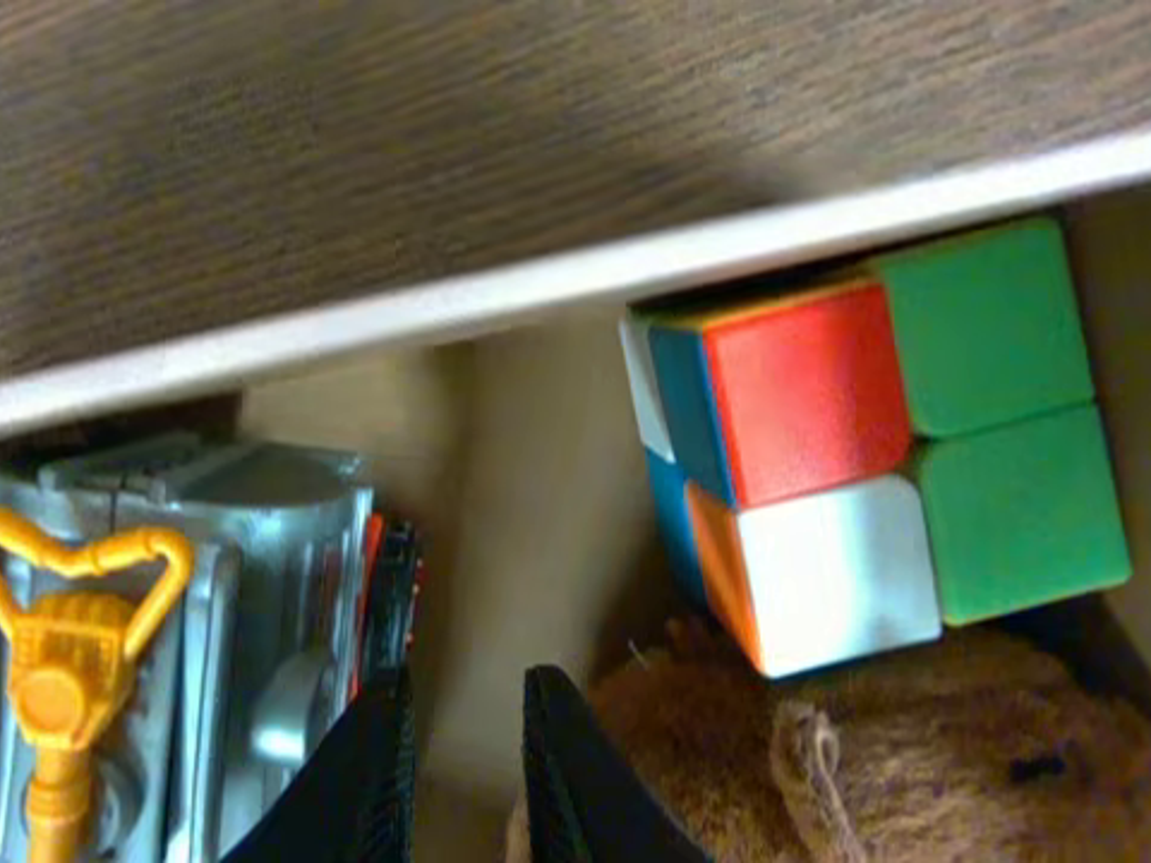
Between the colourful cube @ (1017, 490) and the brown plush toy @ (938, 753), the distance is 0.04 metres.
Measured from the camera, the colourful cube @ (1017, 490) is 0.10 metres away.
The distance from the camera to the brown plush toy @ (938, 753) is 0.10 metres.
